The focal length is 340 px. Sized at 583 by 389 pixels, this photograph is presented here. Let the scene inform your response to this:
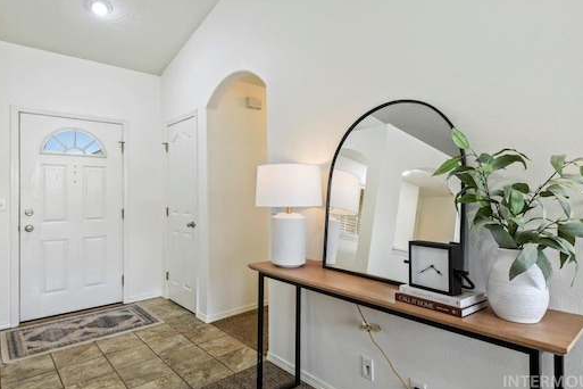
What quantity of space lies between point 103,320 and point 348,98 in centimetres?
302

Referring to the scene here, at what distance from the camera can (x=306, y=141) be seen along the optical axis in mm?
2255

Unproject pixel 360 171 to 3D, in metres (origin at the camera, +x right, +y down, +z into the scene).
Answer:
(0.38, -0.13, 1.90)

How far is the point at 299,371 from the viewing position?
7.10 ft

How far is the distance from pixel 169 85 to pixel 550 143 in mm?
3542

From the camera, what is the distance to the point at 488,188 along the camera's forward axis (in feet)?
4.53

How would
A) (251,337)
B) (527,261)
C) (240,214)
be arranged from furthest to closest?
(240,214) > (251,337) > (527,261)

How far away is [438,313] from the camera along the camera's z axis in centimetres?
126

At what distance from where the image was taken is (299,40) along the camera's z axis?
89.7 inches

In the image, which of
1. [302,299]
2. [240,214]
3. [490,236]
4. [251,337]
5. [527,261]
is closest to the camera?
[527,261]

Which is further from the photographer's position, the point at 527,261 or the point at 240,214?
the point at 240,214

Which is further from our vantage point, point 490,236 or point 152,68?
point 152,68

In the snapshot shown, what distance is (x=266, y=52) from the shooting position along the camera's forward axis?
2552 millimetres

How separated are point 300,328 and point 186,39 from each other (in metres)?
2.95

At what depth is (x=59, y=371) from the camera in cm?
230

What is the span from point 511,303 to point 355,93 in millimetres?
1279

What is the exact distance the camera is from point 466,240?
4.86ft

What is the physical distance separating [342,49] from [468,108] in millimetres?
833

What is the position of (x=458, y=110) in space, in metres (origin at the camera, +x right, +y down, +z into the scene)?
(0.73, -0.37, 1.54)

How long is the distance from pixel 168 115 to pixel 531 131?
342 centimetres

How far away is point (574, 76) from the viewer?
4.08ft

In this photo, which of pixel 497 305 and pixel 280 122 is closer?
pixel 497 305

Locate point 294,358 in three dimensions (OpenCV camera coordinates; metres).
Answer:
(0.02, 1.10, 2.27)
